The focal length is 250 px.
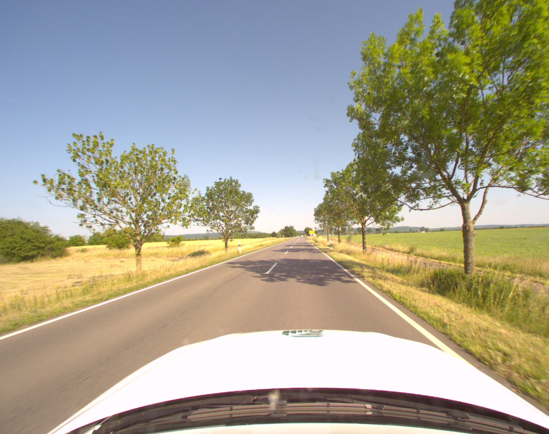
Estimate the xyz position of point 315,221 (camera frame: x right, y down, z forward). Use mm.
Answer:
(8286, 887, 49378)

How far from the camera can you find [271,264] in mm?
13486

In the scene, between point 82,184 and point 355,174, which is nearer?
point 355,174

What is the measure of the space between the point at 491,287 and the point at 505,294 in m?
0.47

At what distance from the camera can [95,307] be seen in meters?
6.06

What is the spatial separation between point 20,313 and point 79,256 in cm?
4982

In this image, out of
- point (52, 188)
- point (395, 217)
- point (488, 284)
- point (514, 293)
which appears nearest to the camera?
point (514, 293)

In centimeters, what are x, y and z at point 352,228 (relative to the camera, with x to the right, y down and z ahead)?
(1190, 167, 3698)

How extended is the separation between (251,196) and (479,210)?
22607mm

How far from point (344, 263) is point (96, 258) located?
43597mm

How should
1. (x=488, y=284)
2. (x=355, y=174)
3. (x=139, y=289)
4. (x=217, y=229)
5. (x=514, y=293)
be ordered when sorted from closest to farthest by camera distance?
(x=514, y=293)
(x=488, y=284)
(x=139, y=289)
(x=355, y=174)
(x=217, y=229)

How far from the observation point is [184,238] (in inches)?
2105

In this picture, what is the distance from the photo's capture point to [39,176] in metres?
11.5

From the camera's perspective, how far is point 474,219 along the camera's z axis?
23.6 ft

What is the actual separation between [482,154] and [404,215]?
1371 centimetres

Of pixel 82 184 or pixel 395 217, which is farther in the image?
pixel 395 217

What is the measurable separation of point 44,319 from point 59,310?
1.90ft

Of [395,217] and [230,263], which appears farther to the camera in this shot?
[395,217]

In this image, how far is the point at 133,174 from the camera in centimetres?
1264

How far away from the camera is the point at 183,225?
45.7ft

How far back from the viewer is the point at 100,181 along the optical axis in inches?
453

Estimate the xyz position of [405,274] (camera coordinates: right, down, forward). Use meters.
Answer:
(5.77, 2.48, 10.36)

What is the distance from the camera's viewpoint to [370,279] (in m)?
8.11
